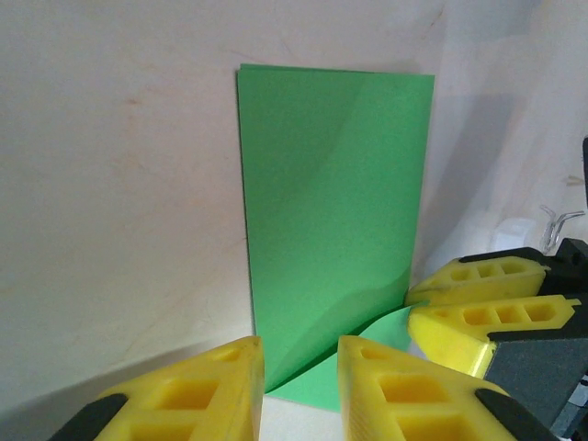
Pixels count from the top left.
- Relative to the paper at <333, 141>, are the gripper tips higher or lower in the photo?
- lower
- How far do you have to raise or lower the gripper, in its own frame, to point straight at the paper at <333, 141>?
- up: 4.3cm
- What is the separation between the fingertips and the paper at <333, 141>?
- 6.8cm
